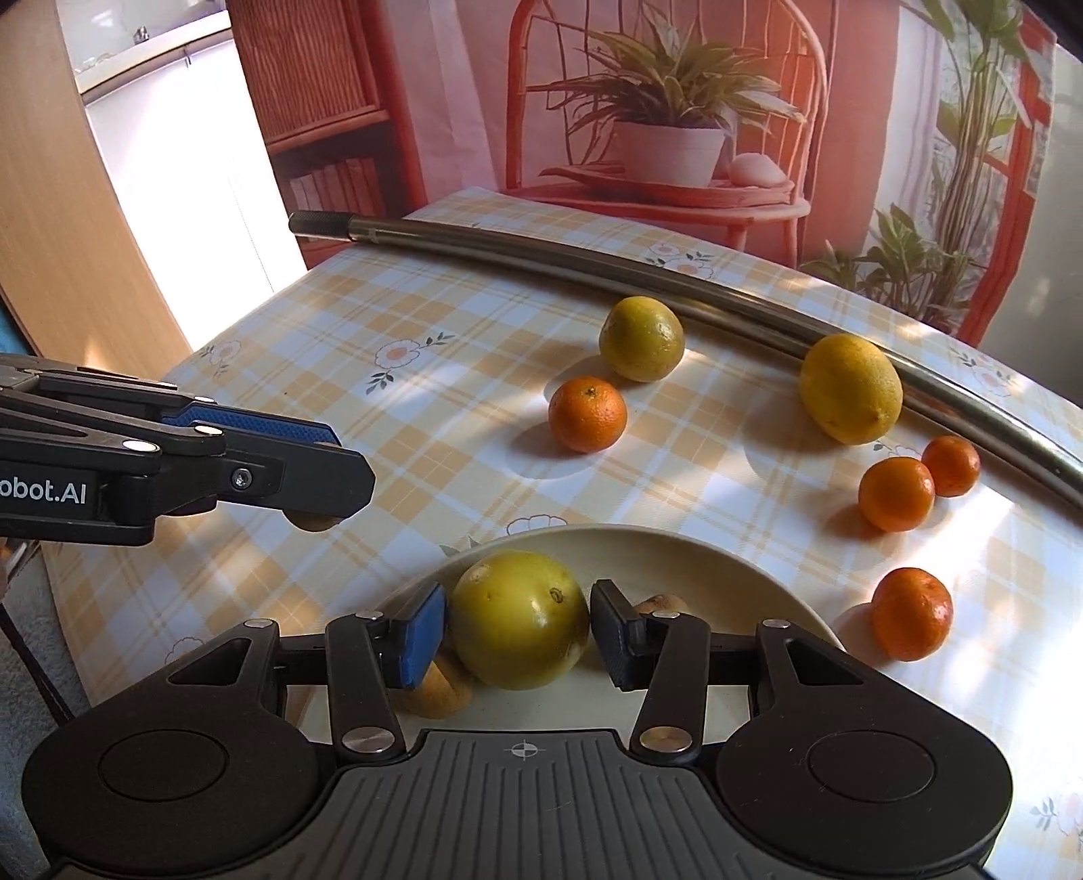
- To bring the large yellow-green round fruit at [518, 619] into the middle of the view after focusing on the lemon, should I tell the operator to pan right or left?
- Left.
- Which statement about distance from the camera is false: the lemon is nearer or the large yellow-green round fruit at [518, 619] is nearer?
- The lemon is nearer.
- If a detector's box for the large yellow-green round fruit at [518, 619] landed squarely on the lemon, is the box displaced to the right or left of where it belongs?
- Right.
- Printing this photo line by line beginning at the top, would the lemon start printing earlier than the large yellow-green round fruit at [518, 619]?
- Yes.
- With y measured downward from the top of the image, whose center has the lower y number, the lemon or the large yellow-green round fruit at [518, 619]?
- The lemon.
